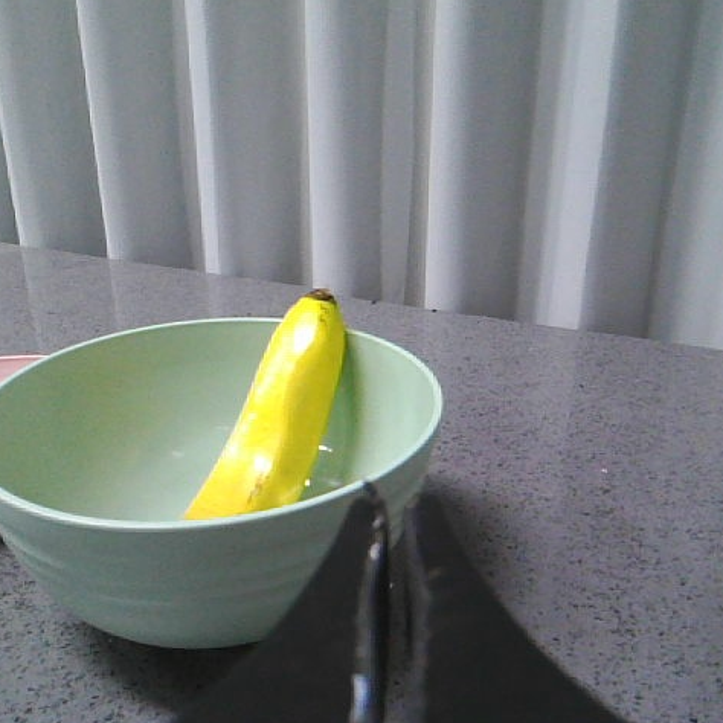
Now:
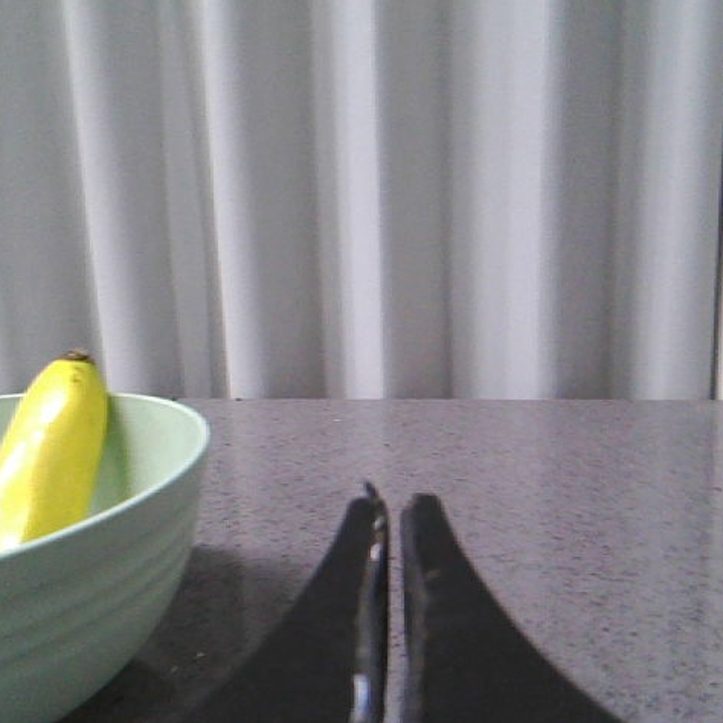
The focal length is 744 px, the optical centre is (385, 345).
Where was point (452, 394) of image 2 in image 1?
[649, 331]
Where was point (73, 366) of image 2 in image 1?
[320, 306]
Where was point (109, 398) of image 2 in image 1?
[346, 336]
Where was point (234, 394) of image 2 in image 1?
[429, 304]
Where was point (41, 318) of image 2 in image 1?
[260, 209]
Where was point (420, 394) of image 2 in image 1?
[616, 328]
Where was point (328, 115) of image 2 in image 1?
[564, 27]
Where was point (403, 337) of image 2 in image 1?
[608, 270]
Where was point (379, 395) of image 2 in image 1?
[573, 325]
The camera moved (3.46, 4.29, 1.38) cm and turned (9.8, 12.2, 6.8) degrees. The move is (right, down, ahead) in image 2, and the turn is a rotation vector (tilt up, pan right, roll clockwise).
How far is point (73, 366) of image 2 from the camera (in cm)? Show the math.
Same point in image 1: (320, 306)
Lens distortion: small
Corrected for the turn = (320, 306) rotated by (-9.8, -12.2, -6.8) degrees = (157, 453)
Shift in y = 453 - 366 = 87 px
Pixels from centre = 453 - 345 = 108 px
Depth = (focal length · move down - pixels from centre · move ahead) / shift = (744 · 4.29 - 108 · 1.38) / 87 = (3191.76 - 149.04) / 87 = 3042.72 / 87 = 35.0 cm
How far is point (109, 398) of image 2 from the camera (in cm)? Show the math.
Same point in image 1: (346, 336)
Lens distortion: small
Corrected for the turn = (346, 336) rotated by (-9.8, -12.2, -6.8) degrees = (188, 481)
Shift in y = 481 - 398 = 83 px
Pixels from centre = 481 - 345 = 136 px
Depth = (focal length · move down - pixels from centre · move ahead) / shift = (744 · 4.29 - 136 · 1.38) / 83 = (3191.76 - 187.68) / 83 = 3004.08 / 83 = 36.2 cm
